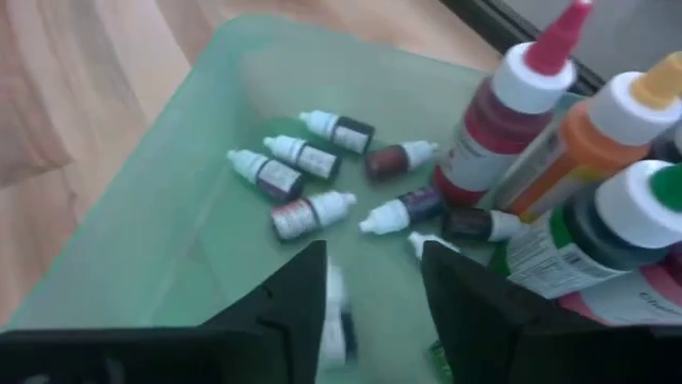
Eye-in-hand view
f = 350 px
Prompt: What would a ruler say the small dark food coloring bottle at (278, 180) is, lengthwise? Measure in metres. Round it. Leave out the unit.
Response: 0.05

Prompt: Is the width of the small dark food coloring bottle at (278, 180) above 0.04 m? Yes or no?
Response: no

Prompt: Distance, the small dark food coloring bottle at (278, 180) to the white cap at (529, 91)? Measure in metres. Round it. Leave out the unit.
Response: 0.13

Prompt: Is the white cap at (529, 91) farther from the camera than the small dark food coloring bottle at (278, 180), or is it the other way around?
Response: small dark food coloring bottle

